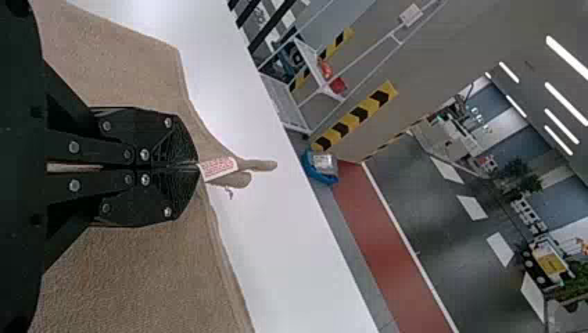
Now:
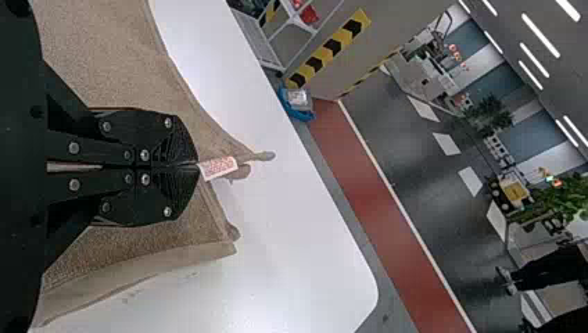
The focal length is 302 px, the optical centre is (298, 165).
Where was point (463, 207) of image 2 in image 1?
[493, 278]
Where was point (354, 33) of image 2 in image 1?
[381, 103]
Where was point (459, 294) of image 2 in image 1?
out of view
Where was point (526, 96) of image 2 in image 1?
[554, 161]
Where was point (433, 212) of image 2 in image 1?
[461, 285]
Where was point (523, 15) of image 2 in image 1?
[546, 84]
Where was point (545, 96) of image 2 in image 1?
[576, 162]
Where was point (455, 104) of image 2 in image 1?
[479, 165]
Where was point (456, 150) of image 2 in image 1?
[483, 214]
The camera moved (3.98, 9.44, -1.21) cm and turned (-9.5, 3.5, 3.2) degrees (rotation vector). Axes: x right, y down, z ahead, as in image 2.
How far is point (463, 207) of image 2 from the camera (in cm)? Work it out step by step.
Match in image 1: (493, 278)
Lens distortion: small
Corrected for the turn = (493, 278) rotated by (9.5, -3.5, -3.2) degrees = (464, 211)
Shift in y = 211 - 207 = 4 px, too small to triangulate
Depth ≈ 477.8 cm
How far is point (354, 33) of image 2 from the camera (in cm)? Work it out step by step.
Match in image 1: (381, 103)
Lens distortion: small
Corrected for the turn = (381, 103) rotated by (9.5, -3.5, -3.2) degrees = (360, 46)
Shift in y = 46 - 33 = 13 px
Pixels from centre = 46 - 165 = -119 px
Depth = (focal length · move down - pixels from centre · move ahead) / shift = (302 · 9.44 - (-119) · (-1.21)) / 13 = (2850.88 - 143.99) / 13 = 2706.89 / 13 = 208.2 cm
